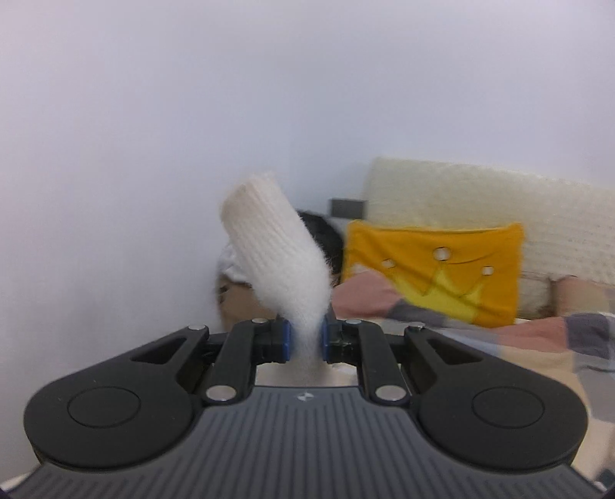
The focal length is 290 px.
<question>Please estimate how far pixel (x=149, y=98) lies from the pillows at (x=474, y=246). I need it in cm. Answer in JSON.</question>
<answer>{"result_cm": 113.5}</answer>
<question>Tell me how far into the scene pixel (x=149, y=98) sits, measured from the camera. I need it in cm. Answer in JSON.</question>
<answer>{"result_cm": 74.8}</answer>
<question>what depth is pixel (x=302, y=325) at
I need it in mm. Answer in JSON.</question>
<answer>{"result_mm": 120}</answer>
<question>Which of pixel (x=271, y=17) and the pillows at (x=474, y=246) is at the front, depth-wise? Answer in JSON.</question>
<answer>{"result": "pillows at (x=474, y=246)"}</answer>
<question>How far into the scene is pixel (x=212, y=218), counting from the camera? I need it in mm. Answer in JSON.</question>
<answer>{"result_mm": 1059}</answer>
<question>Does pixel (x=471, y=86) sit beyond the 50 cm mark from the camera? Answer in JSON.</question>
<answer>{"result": true}</answer>
